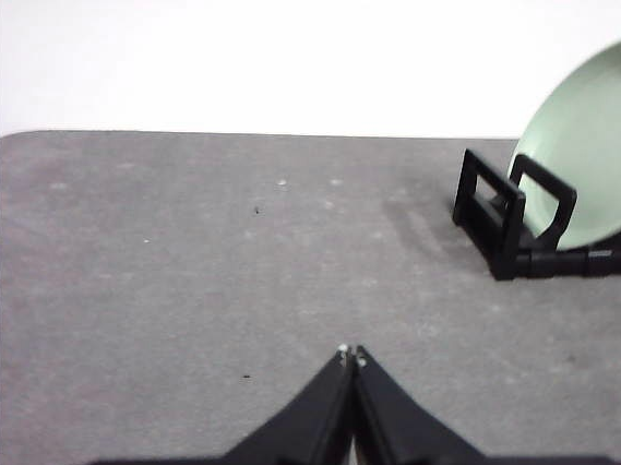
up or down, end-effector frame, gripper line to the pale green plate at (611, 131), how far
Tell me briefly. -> Target offset 25 millimeters up.
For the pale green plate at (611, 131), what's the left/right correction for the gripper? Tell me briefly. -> Maybe 236 millimeters to the right.
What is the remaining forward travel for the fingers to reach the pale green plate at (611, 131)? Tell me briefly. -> The pale green plate at (611, 131): 351 millimeters.
